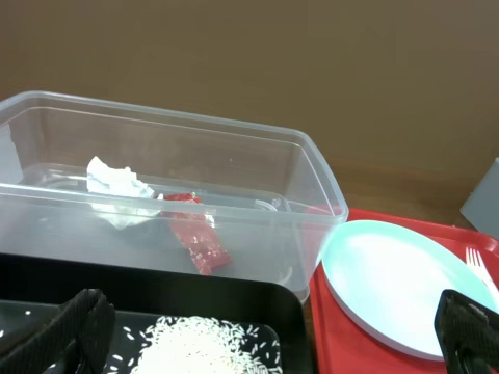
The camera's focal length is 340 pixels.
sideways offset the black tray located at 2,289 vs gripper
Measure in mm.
204 mm to the left.
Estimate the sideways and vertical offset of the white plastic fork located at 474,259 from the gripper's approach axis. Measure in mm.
257 mm to the right / 201 mm down.
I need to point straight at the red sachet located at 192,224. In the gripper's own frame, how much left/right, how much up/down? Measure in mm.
60 mm to the left / 61 mm down.
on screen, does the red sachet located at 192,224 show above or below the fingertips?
Above.
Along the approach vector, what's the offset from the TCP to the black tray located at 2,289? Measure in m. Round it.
About 0.12 m.
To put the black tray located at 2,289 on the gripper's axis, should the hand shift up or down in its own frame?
Down.
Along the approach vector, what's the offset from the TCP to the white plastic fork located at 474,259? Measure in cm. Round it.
About 28 cm.
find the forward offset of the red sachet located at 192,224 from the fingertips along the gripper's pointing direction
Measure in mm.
About 140 mm.
